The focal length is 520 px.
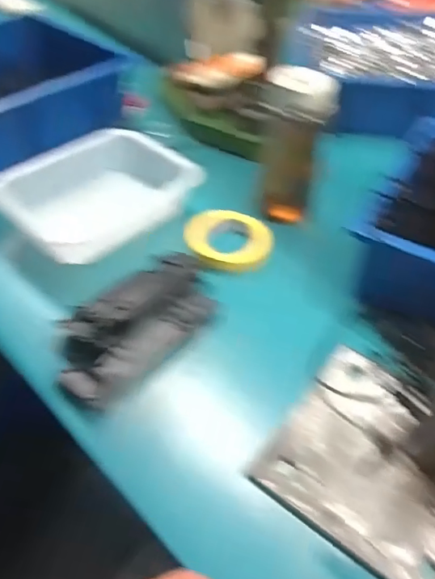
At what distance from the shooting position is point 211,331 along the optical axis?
1.940 feet

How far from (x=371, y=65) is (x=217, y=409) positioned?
679 millimetres

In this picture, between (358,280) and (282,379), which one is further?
(358,280)

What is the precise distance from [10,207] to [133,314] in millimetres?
245

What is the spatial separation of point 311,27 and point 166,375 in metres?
0.748

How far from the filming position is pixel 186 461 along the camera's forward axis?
1.662 feet

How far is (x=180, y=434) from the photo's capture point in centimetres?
52.5

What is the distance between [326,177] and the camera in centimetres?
73.8

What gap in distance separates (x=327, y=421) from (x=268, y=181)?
355 millimetres

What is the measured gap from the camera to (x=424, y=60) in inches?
36.00

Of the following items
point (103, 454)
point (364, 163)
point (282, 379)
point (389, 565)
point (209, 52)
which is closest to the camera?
point (389, 565)

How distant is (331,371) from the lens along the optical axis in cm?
56.8

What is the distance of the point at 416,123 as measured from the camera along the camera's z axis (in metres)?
0.718

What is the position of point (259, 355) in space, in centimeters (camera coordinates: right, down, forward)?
(4.7, 7.4, 58.0)

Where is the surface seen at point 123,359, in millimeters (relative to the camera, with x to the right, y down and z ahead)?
(-100, 75, 555)

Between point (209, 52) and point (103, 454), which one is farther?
point (209, 52)

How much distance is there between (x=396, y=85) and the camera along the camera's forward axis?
27.22 inches

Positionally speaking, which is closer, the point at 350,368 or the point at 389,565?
the point at 389,565

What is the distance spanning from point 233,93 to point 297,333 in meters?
0.521

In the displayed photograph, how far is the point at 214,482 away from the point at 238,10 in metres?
0.751

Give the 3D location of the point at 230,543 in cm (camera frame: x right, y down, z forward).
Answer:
(1.2, 22.0, 45.4)

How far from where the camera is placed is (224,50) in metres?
0.904

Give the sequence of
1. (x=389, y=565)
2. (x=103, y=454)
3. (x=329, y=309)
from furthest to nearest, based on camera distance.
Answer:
1. (x=329, y=309)
2. (x=103, y=454)
3. (x=389, y=565)
